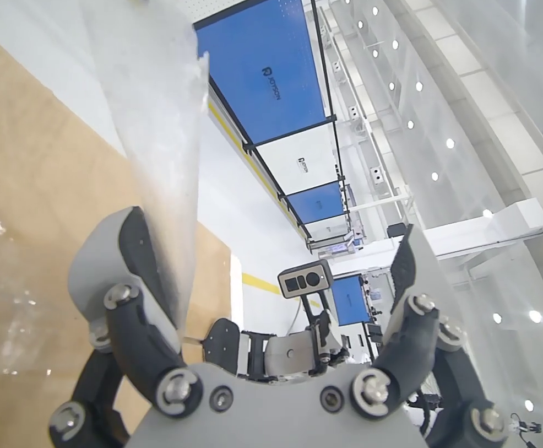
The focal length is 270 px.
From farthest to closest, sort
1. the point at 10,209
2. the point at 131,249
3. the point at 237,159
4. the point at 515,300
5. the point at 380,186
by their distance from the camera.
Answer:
the point at 380,186
the point at 515,300
the point at 237,159
the point at 10,209
the point at 131,249

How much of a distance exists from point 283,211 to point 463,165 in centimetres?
404.5

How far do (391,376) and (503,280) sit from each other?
23.341 feet

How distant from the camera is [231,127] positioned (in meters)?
2.75

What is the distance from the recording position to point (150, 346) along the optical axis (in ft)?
0.23

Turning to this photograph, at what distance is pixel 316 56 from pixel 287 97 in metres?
0.46

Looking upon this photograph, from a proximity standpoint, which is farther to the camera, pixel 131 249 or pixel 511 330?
pixel 511 330

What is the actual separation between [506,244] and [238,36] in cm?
534.9

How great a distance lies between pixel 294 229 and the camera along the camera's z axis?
15.280 feet

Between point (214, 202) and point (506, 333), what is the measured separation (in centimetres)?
652.8

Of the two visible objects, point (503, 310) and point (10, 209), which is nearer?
point (10, 209)

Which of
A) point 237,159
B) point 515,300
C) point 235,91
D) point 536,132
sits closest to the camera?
point 235,91

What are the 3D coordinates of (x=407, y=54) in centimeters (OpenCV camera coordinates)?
(319.3, -398.6, 580.3)

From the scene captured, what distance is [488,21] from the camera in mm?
4182

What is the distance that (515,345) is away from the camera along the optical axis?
486.8cm

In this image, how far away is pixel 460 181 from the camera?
533.3 cm

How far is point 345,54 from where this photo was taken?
22.474 ft

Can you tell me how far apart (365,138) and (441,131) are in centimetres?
179.5

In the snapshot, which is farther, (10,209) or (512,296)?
(512,296)

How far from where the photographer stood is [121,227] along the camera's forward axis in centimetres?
9.3

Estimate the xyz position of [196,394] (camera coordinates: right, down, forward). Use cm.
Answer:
(-1.7, 3.9, 6.0)

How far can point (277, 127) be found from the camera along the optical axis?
112.93 inches

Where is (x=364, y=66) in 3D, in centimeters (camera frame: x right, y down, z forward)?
(255.2, -430.5, 689.0)
